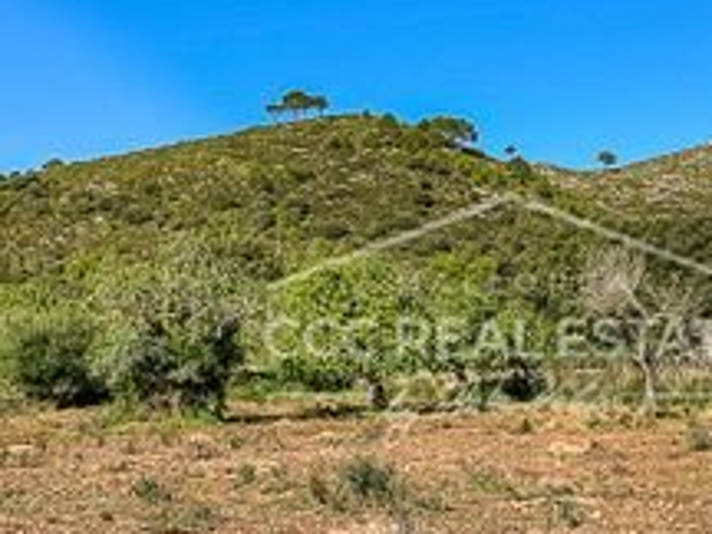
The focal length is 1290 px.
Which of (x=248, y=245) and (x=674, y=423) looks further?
(x=248, y=245)

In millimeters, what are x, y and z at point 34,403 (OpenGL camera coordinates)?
(-10213, -4433, -42773)

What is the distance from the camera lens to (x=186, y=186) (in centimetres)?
6942

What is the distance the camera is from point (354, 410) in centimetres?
3980

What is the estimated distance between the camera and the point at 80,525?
14951 millimetres

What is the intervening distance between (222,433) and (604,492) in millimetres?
14584

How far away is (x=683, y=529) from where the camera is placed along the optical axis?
1419cm

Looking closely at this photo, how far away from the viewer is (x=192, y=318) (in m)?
36.7

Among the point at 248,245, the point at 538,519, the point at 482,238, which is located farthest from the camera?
the point at 482,238

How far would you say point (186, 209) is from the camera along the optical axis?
6539 centimetres

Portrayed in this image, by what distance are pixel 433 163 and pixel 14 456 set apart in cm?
5143

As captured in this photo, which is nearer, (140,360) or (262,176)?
(140,360)

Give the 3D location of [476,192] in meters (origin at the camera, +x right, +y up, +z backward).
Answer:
(6.70, 4.09, -71.06)

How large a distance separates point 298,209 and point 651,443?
39945mm

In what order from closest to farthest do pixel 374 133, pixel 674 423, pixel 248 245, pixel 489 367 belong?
pixel 674 423 → pixel 489 367 → pixel 248 245 → pixel 374 133

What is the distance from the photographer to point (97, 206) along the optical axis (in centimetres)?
6748

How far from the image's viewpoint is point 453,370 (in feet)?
135

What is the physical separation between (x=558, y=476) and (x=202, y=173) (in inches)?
2075

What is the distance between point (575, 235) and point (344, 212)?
1161cm

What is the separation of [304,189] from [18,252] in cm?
1488

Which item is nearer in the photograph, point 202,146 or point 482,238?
point 482,238

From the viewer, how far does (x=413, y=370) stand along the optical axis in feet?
132

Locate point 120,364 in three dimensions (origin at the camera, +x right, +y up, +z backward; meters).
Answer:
(-6.53, -2.76, -37.10)
